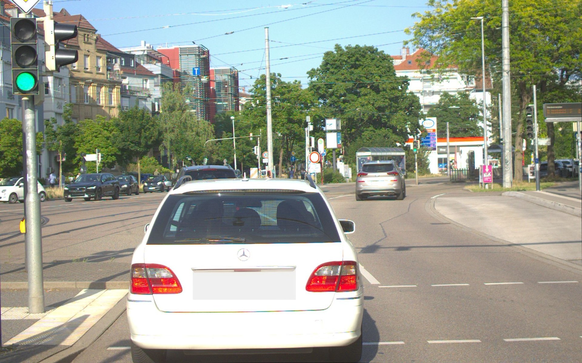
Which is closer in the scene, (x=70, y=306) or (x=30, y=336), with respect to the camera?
(x=30, y=336)

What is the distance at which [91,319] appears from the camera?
10.8 meters

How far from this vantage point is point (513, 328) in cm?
1003

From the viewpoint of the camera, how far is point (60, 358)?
839 centimetres

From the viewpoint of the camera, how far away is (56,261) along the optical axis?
17030 millimetres

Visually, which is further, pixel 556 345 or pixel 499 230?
pixel 499 230

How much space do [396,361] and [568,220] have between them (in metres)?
17.1

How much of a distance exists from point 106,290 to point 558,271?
250 inches

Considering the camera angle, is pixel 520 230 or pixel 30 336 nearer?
pixel 30 336

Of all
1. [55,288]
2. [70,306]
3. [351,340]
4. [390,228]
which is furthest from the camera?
[390,228]

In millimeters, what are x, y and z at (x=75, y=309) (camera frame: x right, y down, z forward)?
(-2347, 1443, 11397)

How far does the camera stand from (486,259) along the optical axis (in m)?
16.8

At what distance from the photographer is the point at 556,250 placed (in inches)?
705

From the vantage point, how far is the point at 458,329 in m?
9.94

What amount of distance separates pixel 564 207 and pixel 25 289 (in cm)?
1934

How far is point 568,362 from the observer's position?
27.2ft

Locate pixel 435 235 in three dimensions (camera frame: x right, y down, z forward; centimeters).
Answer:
(314, 122, 2229)

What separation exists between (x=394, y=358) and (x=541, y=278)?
6.02 m

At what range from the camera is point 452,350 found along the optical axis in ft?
28.8

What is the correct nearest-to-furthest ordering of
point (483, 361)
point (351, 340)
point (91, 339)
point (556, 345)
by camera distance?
point (351, 340) → point (483, 361) → point (556, 345) → point (91, 339)

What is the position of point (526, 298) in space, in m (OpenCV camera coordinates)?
(2.78, 1.40, 12.16)

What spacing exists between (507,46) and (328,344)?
178ft

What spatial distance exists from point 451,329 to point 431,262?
21.9 feet
